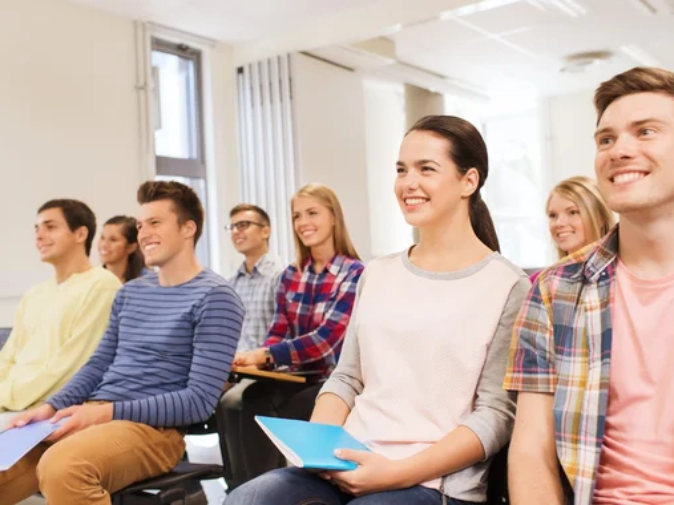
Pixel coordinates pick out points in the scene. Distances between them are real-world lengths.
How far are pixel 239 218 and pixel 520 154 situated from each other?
6741mm

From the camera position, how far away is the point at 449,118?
163cm

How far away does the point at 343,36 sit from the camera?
568 centimetres

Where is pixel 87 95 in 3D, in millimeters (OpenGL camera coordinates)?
(-1771, 1116, -5015)

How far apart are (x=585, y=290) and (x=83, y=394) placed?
170 centimetres

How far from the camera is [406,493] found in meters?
1.35

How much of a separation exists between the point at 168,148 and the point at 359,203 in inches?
76.3

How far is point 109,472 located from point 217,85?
4731mm

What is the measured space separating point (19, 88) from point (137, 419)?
3.34 metres

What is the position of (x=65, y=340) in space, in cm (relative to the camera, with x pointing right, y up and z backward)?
(-97, -32, -254)

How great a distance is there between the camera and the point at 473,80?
8070 mm

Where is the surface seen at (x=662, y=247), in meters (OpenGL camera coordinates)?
(0.56, 0.01, -1.21)

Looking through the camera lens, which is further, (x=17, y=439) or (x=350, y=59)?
(x=350, y=59)

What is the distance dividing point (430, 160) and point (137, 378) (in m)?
1.20

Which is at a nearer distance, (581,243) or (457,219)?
(457,219)

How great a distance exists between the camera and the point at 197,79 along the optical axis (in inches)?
242

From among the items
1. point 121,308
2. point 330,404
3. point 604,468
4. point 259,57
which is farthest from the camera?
point 259,57

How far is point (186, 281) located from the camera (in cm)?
234

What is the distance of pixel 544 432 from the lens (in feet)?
4.10

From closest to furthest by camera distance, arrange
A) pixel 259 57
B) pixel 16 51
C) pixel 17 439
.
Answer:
pixel 17 439 → pixel 16 51 → pixel 259 57

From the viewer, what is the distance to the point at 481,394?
4.71 feet

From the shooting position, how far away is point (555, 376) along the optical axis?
49.5 inches
